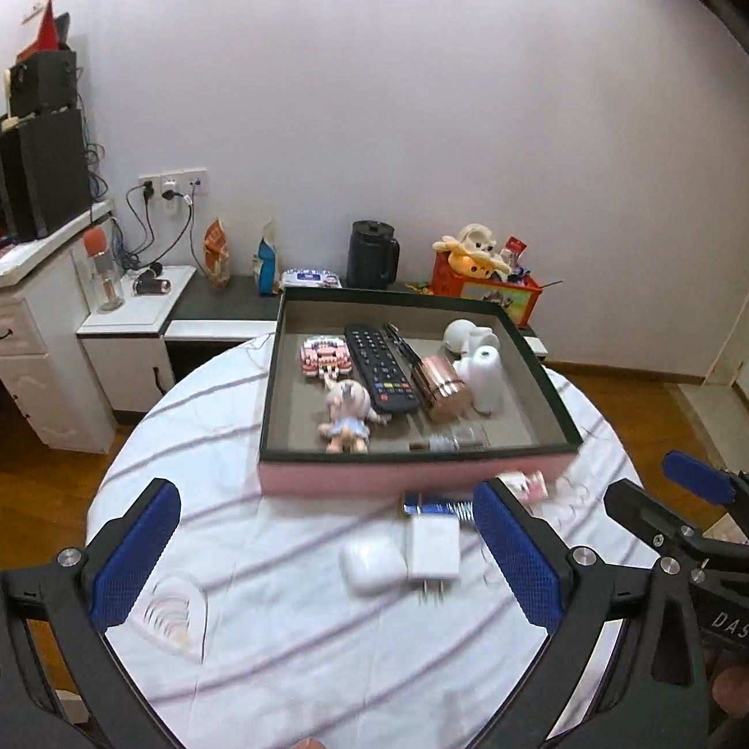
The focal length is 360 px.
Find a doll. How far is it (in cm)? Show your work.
Position in the image: (345, 415)
Opposite edges: (328, 413), (384, 421)
Span in pixels = sqrt((384 - 328)**2 + (421 - 413)**2) = 57 px
True span ~ 5.2 cm
Distance = focal length * true span / span in pixels = 360 * 5.2 / 57 = 32.8 cm
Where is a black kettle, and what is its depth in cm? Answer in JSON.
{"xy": [370, 253], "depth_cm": 99.9}
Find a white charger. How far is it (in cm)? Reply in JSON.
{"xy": [432, 547], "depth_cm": 22.8}
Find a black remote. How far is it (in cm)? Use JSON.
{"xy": [381, 369], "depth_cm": 35.1}
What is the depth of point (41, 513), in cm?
86.5
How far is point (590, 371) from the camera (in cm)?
151.8
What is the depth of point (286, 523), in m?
0.255
